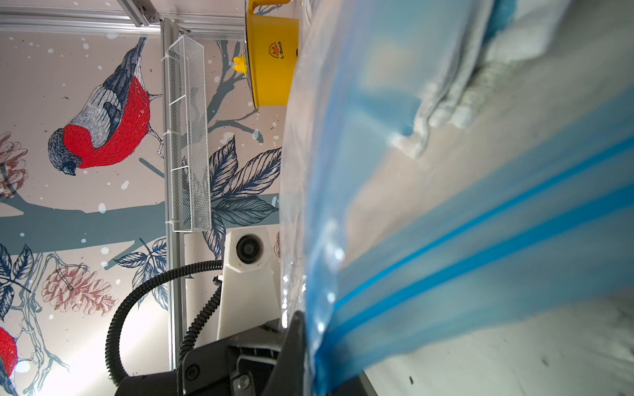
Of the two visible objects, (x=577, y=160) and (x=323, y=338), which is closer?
(x=577, y=160)

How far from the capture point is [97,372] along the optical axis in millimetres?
559

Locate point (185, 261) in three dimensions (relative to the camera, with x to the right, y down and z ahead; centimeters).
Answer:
(-35.4, 16.8, 60.6)

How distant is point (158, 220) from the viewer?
606mm

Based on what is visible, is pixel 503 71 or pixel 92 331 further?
pixel 92 331

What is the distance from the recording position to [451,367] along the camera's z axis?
128 millimetres

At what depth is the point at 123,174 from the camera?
601 millimetres

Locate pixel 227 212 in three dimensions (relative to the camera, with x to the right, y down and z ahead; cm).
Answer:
(-25.3, 4.5, 63.8)

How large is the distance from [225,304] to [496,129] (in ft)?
0.574

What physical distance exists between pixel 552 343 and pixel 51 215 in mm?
902

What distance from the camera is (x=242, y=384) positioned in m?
0.129

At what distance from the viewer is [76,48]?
599 millimetres

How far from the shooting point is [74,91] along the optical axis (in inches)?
23.36

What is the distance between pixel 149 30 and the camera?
2.009 ft

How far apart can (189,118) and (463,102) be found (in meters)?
0.628

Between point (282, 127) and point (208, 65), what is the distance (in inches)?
10.78

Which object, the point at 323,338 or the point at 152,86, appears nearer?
the point at 323,338

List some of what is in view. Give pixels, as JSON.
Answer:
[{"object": "blue zip strip", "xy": [485, 259]}]
